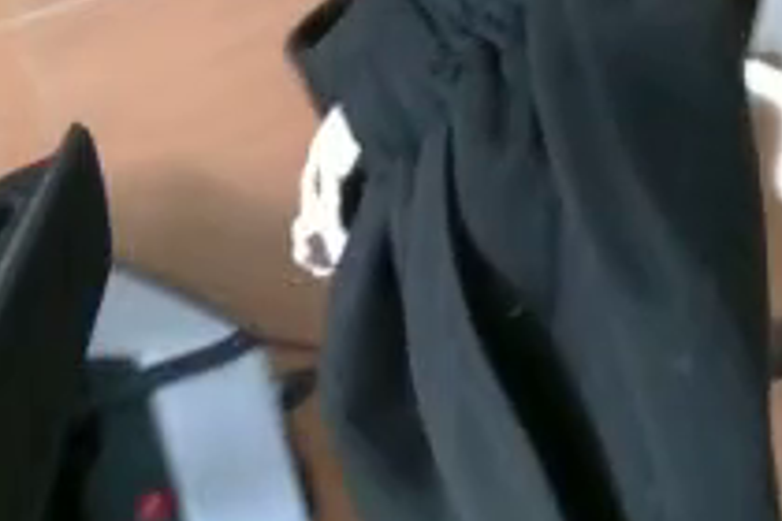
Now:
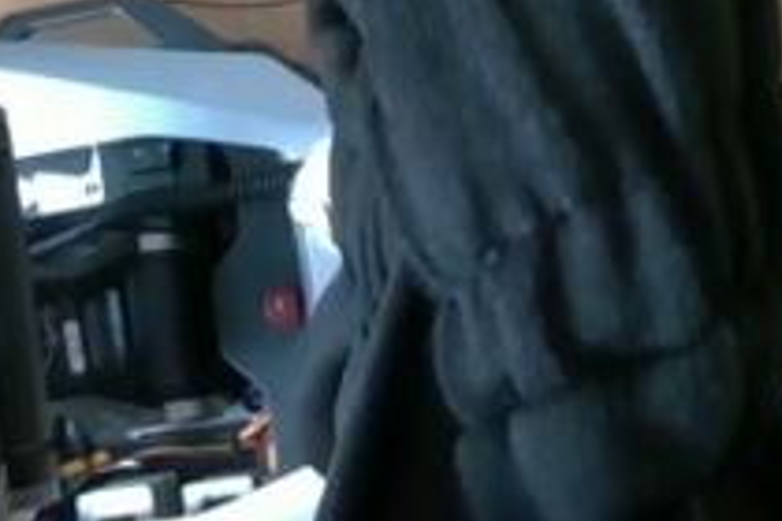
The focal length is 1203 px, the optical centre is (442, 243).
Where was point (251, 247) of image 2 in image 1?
[117, 455]
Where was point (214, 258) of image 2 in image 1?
[82, 471]
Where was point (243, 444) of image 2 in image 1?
out of view
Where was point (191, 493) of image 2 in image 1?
out of view
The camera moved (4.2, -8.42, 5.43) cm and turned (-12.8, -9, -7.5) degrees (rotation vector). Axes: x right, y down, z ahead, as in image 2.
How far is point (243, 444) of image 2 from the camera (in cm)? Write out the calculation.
Match in image 1: out of view, so can't triangulate
Depth ≈ 103.5 cm
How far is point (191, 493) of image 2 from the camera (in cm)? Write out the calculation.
Match in image 1: out of view, so can't triangulate
Depth ≈ 102.5 cm
